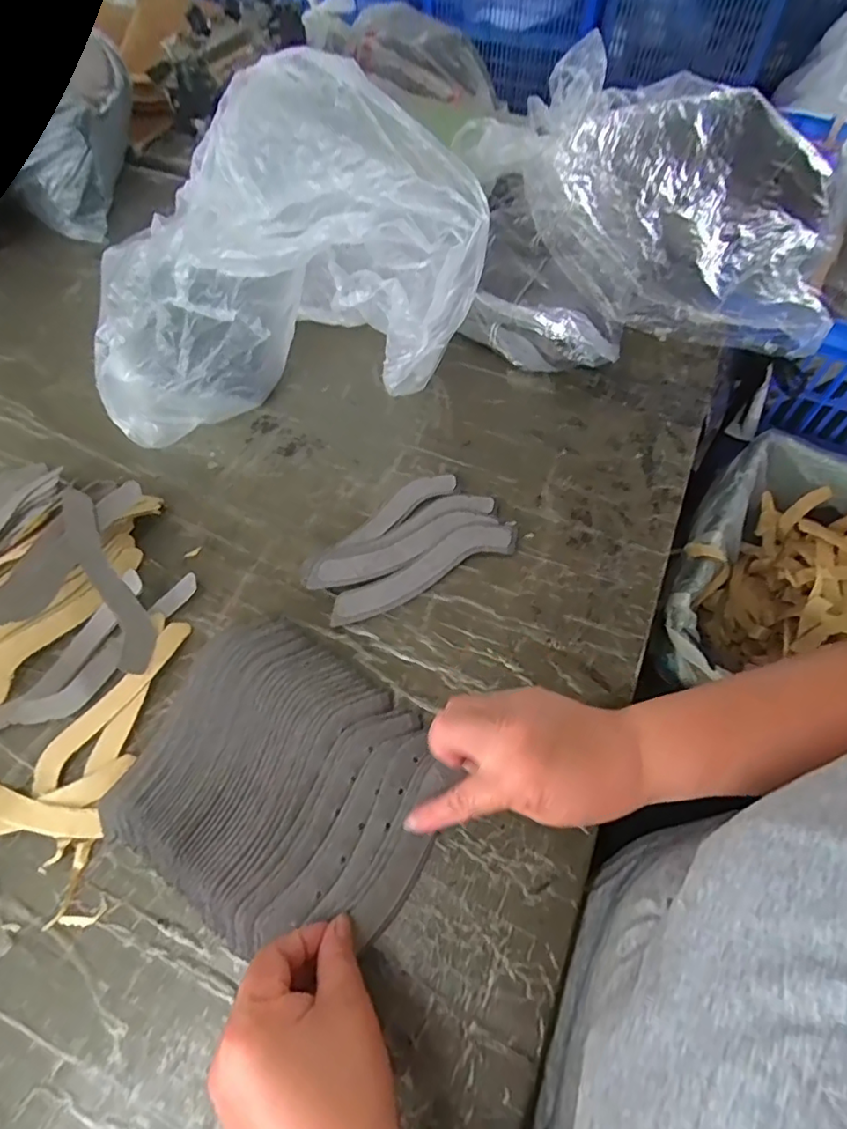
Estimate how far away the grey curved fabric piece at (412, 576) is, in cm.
45.6
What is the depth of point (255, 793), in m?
0.350
